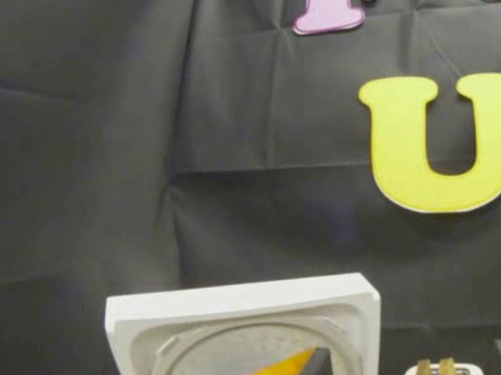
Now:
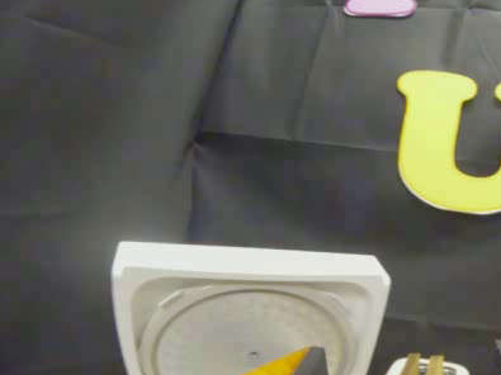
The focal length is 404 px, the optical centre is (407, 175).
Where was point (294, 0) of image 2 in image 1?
[243, 27]
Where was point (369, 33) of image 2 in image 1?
[322, 49]
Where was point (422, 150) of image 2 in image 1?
[395, 157]
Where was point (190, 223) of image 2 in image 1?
[181, 265]
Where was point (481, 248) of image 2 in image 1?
[471, 244]
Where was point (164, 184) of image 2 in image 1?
[147, 231]
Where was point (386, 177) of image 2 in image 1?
[364, 190]
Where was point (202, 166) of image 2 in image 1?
[181, 208]
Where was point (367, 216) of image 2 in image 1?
[352, 231]
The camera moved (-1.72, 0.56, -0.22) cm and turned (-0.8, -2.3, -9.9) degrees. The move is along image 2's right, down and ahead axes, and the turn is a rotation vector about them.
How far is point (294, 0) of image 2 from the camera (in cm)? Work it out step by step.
In image 1: (243, 27)
Lens distortion: too large to triangulate
Depth ≈ 99.2 cm
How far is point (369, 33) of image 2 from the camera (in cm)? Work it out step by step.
In image 1: (322, 49)
Lens distortion: too large to triangulate
Depth ≈ 95.2 cm
